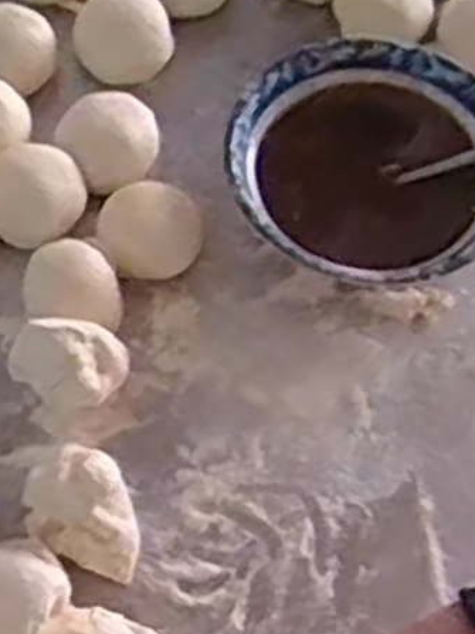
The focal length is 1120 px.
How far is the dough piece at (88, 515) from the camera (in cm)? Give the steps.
Edges: (82, 445), (82, 569)
Physical size ≈ 6.7 cm
Apparent size = 569 − 445 = 124 px
Distance from the camera = focal length × physical size / apparent size = 1120 × 6.7 / 124 = 60.5 cm
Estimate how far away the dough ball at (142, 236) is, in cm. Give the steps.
Edges: (95, 230), (203, 230)
Physical size ≈ 6.7 cm
Apparent size = 203 − 95 = 108 px
Distance from the camera = focal length × physical size / apparent size = 1120 × 6.7 / 108 = 69.5 cm
